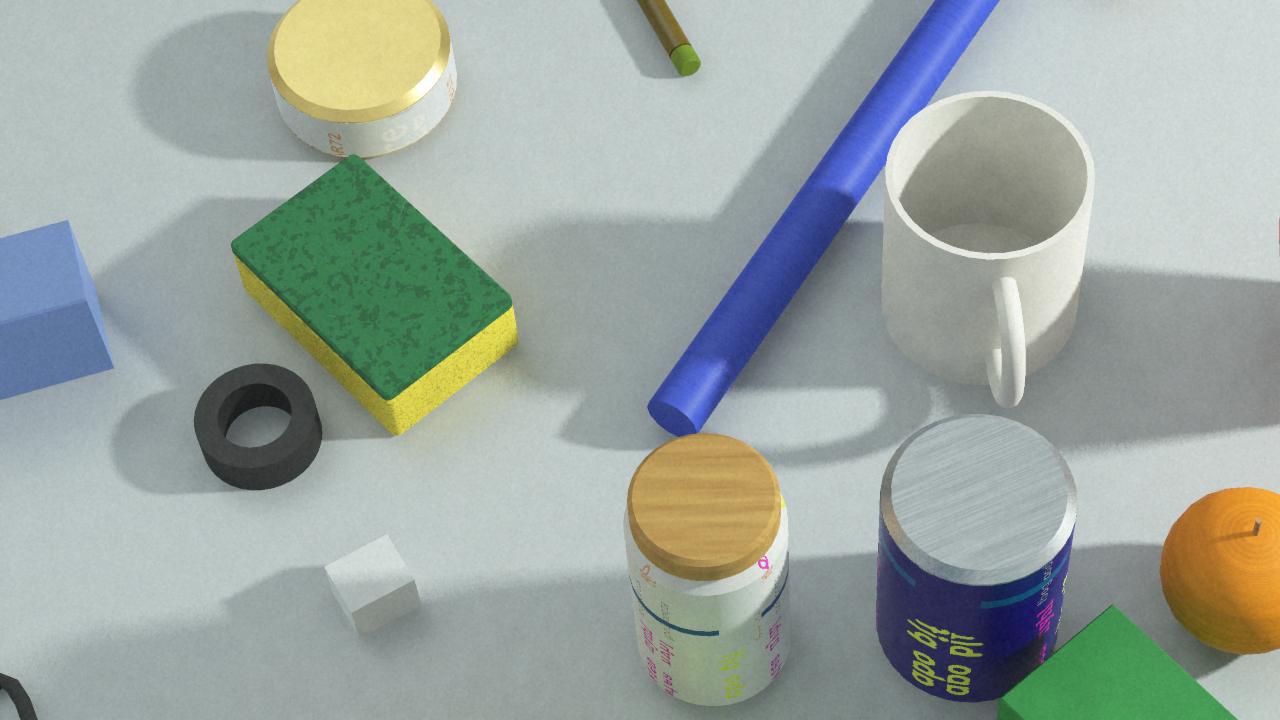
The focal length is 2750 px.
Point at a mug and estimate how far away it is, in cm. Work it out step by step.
Position in the image: (985, 203)
Edges: (961, 382), (1002, 92)
Apparent size = sqrt((1002 - 961)**2 + (382 - 92)**2) = 293 px
Physical size ~ 12.6 cm
Distance from the camera = focal length * physical size / apparent size = 2750 * 12.6 / 293 = 118.3 cm
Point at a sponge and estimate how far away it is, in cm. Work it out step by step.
Position in the image: (376, 293)
Edges: (285, 202), (468, 381)
Apparent size = sqrt((468 - 285)**2 + (381 - 202)**2) = 256 px
Physical size ~ 11.6 cm
Distance from the camera = focal length * physical size / apparent size = 2750 * 11.6 / 256 = 124.6 cm
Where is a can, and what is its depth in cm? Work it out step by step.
Position in the image: (362, 73)
Edges: (270, 79), (456, 79)
Apparent size = 456 - 270 = 186 px
Physical size ~ 8.5 cm
Distance from the camera = focal length * physical size / apparent size = 2750 * 8.5 / 186 = 125.7 cm
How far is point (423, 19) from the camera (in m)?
1.27
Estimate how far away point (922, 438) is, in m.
1.05
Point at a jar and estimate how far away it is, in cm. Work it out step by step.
Position in the image: (709, 568)
Edges: (629, 572), (788, 566)
Apparent size = sqrt((788 - 629)**2 + (572 - 566)**2) = 159 px
Physical size ~ 6.0 cm
Distance from the camera = focal length * physical size / apparent size = 2750 * 6.0 / 159 = 103.8 cm
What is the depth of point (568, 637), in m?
1.13
